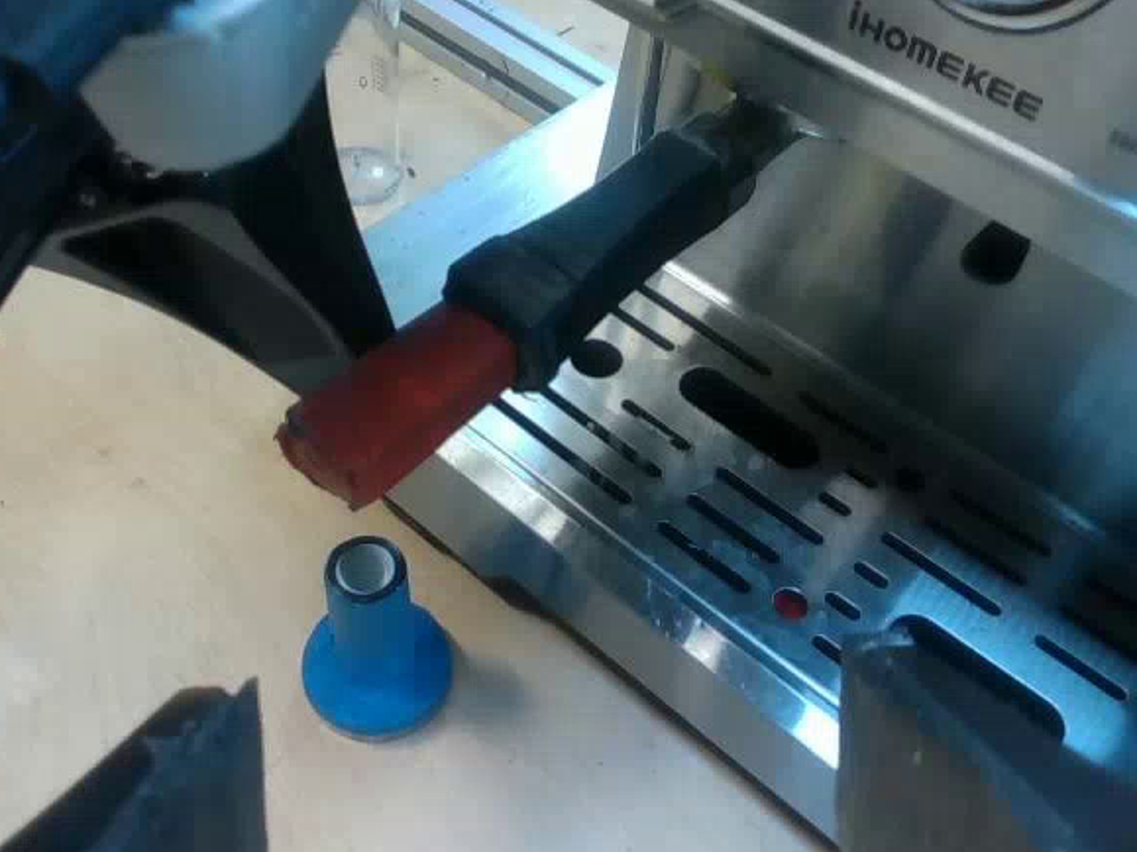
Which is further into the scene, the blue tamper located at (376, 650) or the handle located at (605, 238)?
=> the blue tamper
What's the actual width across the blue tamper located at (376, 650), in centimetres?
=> about 4.8 cm
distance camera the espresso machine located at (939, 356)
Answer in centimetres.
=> about 39.9 cm
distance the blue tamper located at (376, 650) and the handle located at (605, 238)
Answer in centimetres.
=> about 17.3 cm
